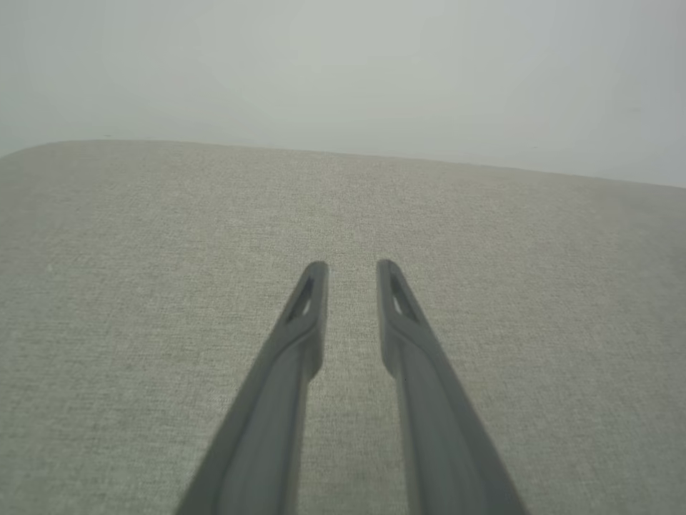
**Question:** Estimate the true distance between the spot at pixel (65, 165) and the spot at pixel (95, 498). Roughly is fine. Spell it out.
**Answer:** thirty-five centimetres

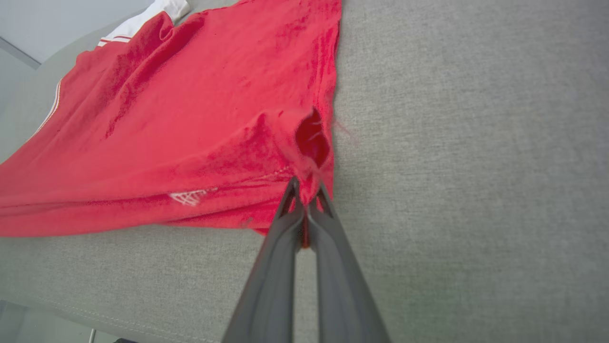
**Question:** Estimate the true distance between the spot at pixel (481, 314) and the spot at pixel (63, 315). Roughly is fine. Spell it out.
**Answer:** thirty-two centimetres

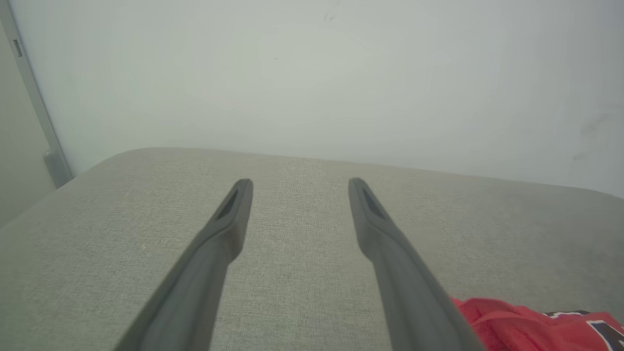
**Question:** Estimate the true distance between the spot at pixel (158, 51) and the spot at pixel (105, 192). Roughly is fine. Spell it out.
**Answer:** thirty-eight centimetres

